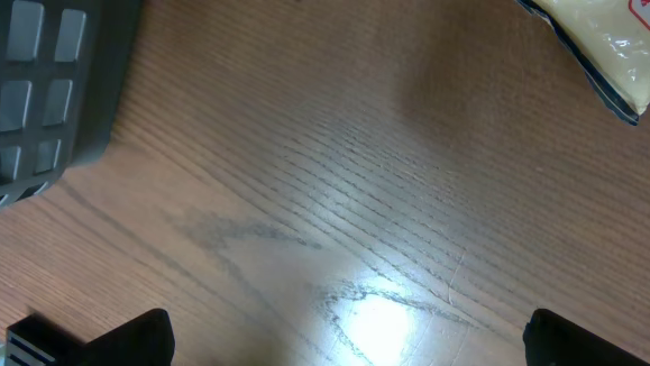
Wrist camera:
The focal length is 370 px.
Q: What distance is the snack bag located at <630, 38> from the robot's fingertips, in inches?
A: 5.7 in
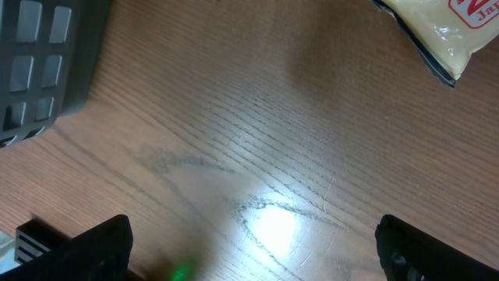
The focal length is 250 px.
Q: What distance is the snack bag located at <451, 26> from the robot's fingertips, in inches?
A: 5.7 in
